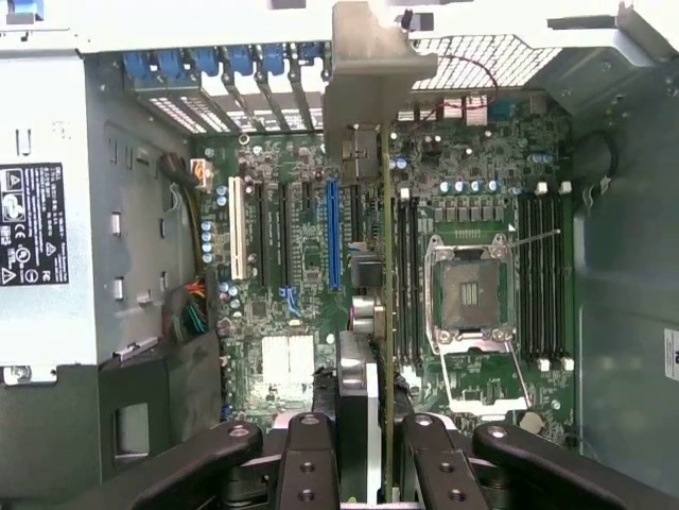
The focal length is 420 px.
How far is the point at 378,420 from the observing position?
0.12 m

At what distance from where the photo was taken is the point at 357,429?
0.377 ft

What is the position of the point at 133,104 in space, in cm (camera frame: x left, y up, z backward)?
(13.3, 10.0, -26.8)

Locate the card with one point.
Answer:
(371, 267)

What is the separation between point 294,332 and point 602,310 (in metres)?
0.25

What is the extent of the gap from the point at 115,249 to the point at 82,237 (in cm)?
2.5

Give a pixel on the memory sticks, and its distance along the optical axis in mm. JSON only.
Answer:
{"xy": [541, 276], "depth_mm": 357}

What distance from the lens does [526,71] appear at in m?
0.29

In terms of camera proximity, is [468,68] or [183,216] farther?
[183,216]

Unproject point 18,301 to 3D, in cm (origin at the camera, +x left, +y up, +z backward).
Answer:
(17.0, -2.2, -21.9)

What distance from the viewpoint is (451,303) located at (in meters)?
0.36

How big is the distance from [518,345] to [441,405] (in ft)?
0.28

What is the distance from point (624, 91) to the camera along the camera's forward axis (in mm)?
258

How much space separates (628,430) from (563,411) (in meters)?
0.07

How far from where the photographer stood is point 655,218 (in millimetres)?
258

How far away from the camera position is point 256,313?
36.3cm

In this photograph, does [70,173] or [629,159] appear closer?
[70,173]

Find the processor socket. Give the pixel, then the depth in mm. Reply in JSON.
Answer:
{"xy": [472, 292], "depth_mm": 360}

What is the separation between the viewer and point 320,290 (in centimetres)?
36.2

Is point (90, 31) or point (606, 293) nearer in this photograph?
point (90, 31)
